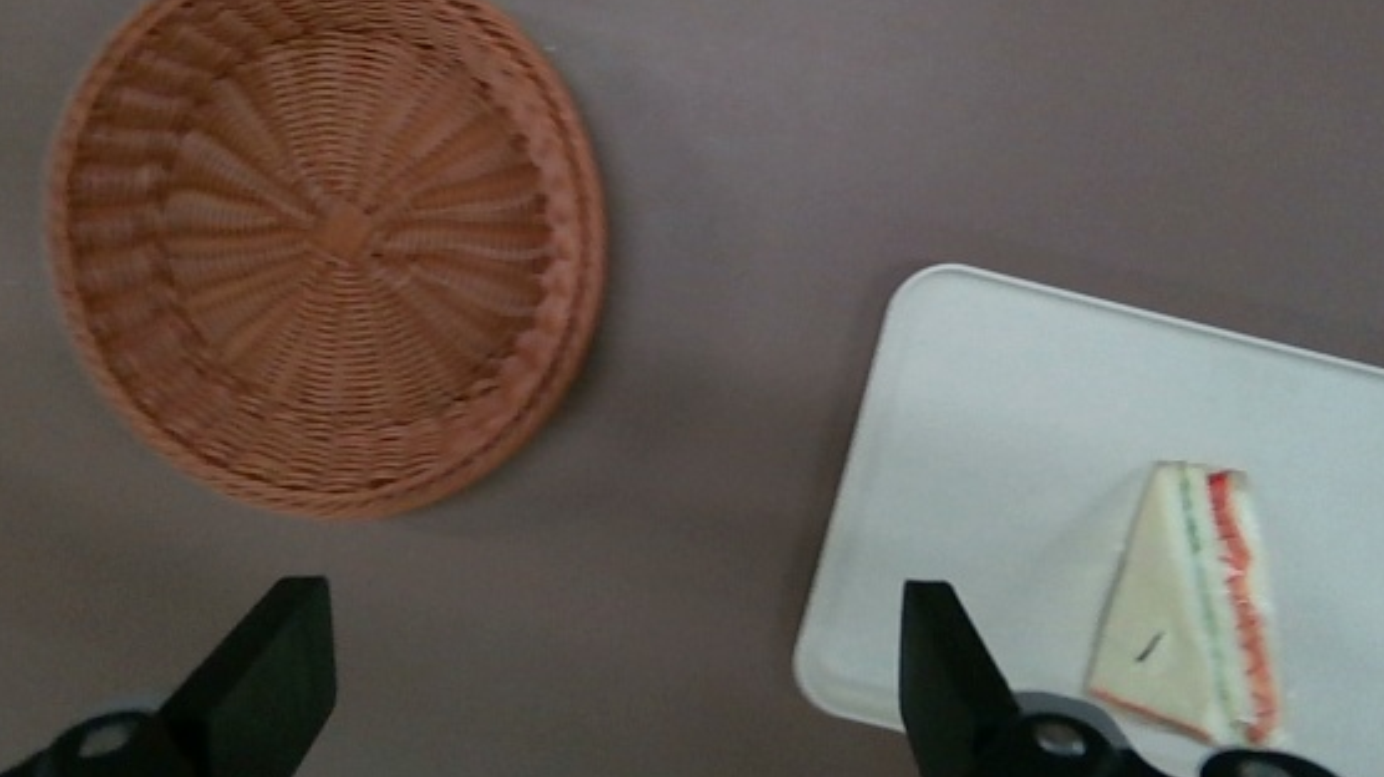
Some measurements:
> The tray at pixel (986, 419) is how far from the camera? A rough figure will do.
around 54 cm
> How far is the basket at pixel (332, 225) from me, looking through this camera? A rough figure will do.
around 53 cm
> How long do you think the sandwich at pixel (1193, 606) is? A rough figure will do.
around 15 cm
